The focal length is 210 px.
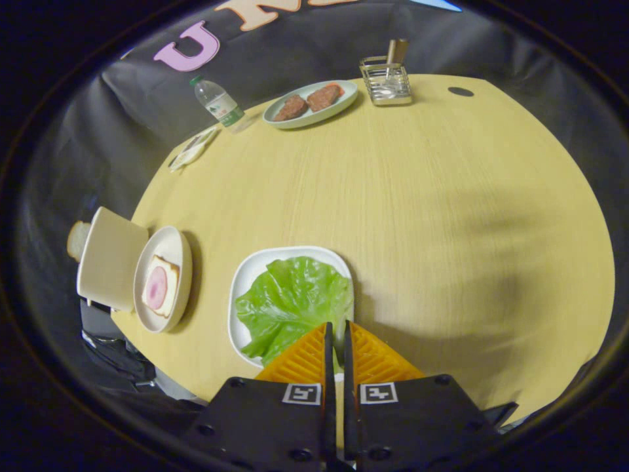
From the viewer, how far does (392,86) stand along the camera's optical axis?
0.277 meters

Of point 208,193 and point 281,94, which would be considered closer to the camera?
point 208,193

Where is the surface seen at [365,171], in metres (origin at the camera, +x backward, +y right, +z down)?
(-0.261, 0.063, -0.097)

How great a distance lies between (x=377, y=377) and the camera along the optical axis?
0.075 meters

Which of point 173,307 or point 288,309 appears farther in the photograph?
point 173,307

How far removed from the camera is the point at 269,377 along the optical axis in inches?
3.11

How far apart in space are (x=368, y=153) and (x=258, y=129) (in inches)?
12.44

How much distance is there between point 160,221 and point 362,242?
0.497 metres

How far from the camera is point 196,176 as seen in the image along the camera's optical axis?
0.457 metres

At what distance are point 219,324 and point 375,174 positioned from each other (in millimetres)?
299

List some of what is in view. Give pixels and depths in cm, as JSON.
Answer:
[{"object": "crinkled green lettuce leaf", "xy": [290, 303], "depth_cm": 18.4}]

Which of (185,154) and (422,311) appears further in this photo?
(185,154)

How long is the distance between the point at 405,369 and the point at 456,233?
163mm

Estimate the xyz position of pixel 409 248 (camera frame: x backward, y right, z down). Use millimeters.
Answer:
(-195, 92, 13)

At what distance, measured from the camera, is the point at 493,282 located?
144 millimetres

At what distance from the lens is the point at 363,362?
0.091m

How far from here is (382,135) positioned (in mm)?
285

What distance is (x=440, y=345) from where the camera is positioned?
0.140 meters
